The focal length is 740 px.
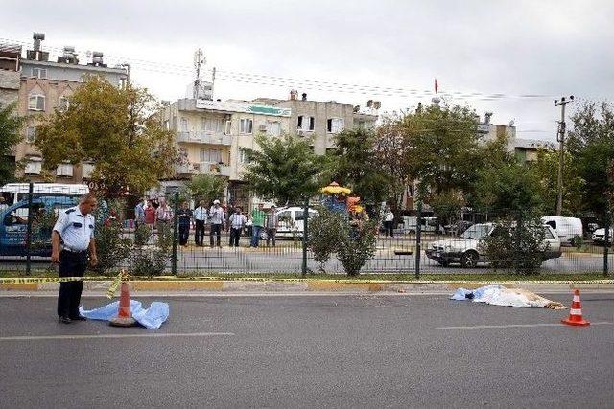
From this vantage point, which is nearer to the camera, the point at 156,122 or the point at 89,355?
the point at 89,355

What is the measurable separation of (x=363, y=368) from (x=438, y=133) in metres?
52.6

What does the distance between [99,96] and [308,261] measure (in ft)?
97.4

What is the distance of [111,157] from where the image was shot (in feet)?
145

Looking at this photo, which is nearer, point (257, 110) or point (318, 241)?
point (318, 241)

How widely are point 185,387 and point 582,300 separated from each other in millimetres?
11243

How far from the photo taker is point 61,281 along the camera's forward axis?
10.1 m

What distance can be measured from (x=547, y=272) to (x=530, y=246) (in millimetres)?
1156

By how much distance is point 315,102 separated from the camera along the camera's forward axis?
225 feet

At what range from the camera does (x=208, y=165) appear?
62.7 m

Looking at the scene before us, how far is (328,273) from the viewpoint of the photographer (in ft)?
57.8

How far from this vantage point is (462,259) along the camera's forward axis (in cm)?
1930

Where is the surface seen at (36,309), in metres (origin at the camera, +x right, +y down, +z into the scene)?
(-4.14, 1.62, 11.41)

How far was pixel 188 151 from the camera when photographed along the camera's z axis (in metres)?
62.3

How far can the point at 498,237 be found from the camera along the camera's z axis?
62.7 feet

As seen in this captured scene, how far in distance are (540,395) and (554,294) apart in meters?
10.3

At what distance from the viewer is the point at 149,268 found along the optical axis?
15.8 meters

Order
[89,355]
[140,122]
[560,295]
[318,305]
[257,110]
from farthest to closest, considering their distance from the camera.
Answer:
[257,110]
[140,122]
[560,295]
[318,305]
[89,355]

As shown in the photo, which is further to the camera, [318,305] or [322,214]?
[322,214]

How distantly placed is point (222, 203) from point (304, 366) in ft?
67.3

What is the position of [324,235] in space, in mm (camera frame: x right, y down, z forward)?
(408, 705, 17078)

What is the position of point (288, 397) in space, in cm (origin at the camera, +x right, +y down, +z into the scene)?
(-16, 169, 654)

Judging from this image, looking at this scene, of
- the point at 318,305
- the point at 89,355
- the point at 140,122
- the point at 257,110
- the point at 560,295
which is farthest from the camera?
the point at 257,110
